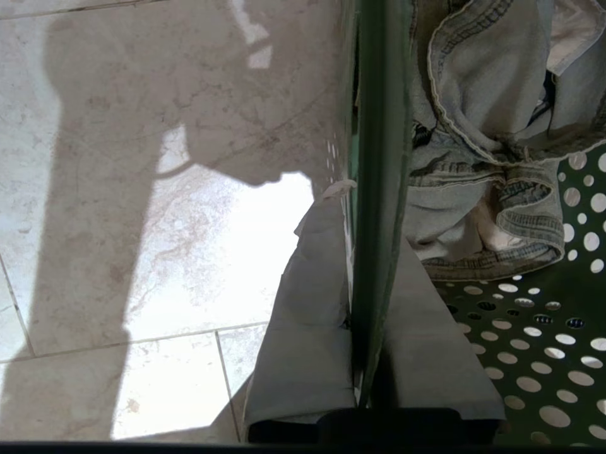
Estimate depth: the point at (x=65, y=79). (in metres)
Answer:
0.429
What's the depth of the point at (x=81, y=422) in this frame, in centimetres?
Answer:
49.6
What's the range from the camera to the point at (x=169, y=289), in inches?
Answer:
18.6
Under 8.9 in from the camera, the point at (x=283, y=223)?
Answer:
No.
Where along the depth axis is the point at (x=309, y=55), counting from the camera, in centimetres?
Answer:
42.1
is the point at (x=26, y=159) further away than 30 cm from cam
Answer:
Yes.
